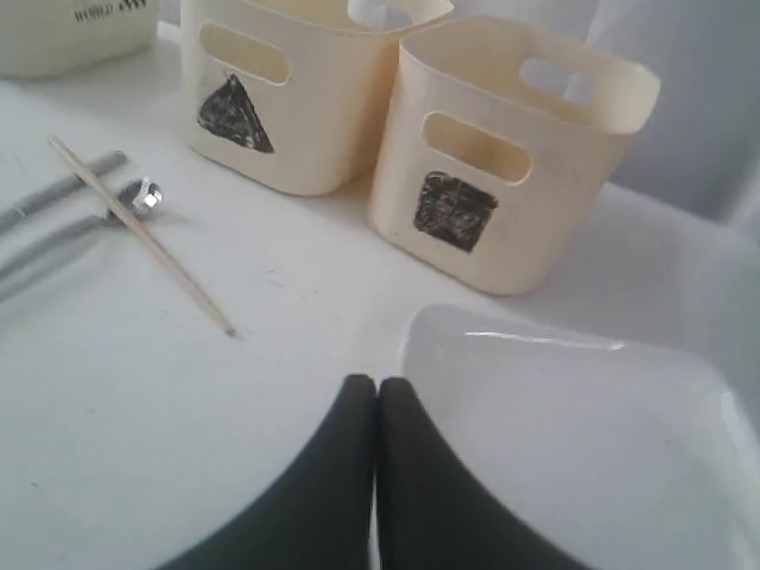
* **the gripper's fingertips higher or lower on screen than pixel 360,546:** Higher
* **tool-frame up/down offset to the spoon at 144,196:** Down by 33 mm
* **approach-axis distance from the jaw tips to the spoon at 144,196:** 316 mm
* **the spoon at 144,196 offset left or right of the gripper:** Left by 165 mm
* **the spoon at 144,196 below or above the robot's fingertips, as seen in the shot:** Above
